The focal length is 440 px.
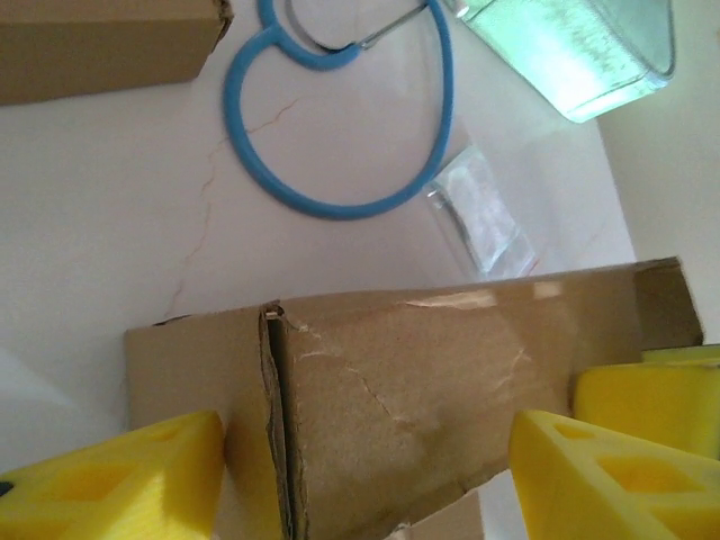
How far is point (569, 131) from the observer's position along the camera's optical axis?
47.6 cm

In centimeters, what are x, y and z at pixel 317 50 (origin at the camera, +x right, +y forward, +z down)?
(-2.8, 28.4, -14.2)

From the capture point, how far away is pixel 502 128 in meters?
0.399

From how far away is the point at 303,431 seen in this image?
78 millimetres

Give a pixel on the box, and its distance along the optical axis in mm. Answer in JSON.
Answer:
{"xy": [417, 381], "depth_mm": 96}

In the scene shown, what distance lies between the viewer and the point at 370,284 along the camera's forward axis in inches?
11.21

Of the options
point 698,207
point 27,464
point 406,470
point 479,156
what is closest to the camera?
point 406,470

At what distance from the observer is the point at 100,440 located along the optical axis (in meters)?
0.187

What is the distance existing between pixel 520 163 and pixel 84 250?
0.356 m

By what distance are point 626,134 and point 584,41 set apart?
226 mm

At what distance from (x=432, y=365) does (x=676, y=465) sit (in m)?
0.047

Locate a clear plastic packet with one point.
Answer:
(484, 218)

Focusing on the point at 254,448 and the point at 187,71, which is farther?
the point at 187,71

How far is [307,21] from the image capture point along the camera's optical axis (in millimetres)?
284

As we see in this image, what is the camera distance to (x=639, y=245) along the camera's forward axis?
1.889ft

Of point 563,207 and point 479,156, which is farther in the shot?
point 563,207

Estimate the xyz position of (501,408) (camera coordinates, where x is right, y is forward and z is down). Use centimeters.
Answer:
(3.6, 11.3, 3.6)

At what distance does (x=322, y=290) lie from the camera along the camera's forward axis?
10.33 inches

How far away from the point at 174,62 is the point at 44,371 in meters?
0.148
